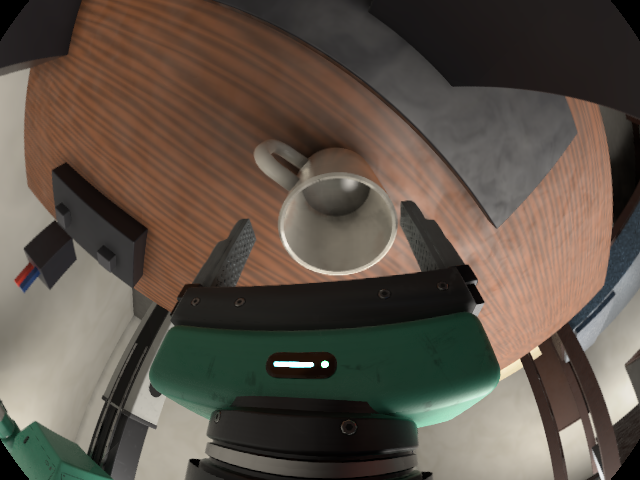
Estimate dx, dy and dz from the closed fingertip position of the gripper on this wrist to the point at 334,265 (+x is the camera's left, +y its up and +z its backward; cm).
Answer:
(-0.7, -3.3, -0.2)

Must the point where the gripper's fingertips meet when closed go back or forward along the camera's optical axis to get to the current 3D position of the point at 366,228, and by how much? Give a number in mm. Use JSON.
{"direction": "forward", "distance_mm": 22}

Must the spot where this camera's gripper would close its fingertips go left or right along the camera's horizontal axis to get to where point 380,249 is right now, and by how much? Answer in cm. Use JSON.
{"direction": "right", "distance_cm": 3.8}

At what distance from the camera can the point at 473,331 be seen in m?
0.051

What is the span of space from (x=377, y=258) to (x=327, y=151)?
94mm

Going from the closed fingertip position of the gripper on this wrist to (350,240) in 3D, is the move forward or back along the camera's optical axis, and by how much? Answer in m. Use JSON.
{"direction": "forward", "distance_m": 0.024}

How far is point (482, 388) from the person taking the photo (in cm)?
3.8

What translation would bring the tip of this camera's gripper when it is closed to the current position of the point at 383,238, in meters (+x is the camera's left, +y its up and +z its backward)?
(-0.041, -0.013, 0.010)

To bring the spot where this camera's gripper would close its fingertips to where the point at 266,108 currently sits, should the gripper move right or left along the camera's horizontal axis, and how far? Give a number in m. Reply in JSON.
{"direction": "left", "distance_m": 0.050}

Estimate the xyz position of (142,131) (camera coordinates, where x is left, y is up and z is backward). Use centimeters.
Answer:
(19.7, 12.1, -17.8)

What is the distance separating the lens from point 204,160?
0.658ft

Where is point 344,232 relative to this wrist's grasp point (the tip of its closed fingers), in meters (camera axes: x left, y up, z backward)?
(-0.018, -0.007, -0.036)

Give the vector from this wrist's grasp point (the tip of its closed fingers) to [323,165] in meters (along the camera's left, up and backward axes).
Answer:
(0.001, 0.033, 0.026)

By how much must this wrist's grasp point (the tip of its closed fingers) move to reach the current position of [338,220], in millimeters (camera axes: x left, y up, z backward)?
(-15, 5, -54)

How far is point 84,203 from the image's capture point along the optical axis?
190mm

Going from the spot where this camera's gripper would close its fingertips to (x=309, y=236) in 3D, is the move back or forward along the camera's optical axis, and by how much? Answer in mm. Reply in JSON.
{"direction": "forward", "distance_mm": 19}

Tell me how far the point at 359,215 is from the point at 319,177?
0.313 ft

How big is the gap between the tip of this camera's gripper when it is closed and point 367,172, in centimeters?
4.8

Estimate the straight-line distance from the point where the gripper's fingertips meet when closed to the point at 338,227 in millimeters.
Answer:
46

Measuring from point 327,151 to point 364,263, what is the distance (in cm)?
9.4
